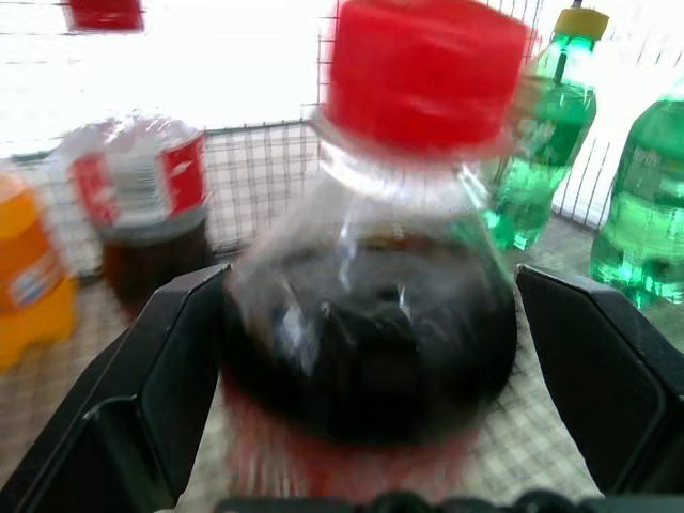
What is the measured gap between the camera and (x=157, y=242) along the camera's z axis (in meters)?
0.213

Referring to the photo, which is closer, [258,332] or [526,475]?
[258,332]

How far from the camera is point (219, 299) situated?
88 millimetres

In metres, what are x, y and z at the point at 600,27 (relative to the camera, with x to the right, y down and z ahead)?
(0.163, -0.146, 0.263)

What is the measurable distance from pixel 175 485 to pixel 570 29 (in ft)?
1.051

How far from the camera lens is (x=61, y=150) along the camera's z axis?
198 millimetres

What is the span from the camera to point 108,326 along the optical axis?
234mm

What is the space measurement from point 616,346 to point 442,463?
3.8 centimetres

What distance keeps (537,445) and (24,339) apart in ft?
0.829

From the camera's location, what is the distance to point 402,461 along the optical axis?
0.250ft

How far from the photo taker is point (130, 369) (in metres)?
0.062

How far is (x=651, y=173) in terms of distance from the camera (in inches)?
9.55

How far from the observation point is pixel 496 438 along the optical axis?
0.187 meters

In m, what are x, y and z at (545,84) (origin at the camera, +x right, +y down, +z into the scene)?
(0.138, -0.117, 0.282)

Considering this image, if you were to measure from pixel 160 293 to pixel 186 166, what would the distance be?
0.139 metres

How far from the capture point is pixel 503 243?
339mm

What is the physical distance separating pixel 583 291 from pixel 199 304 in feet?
0.232

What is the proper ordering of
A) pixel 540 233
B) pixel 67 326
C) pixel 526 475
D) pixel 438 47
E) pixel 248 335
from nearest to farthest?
1. pixel 438 47
2. pixel 248 335
3. pixel 526 475
4. pixel 67 326
5. pixel 540 233

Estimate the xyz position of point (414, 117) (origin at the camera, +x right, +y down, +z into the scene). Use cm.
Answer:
(1.0, -2.0, 6.1)

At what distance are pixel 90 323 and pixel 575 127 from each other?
1.069ft

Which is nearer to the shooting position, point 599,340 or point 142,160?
point 599,340

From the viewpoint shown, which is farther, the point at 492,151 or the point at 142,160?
the point at 142,160

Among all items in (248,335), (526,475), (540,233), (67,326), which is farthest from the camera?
(540,233)
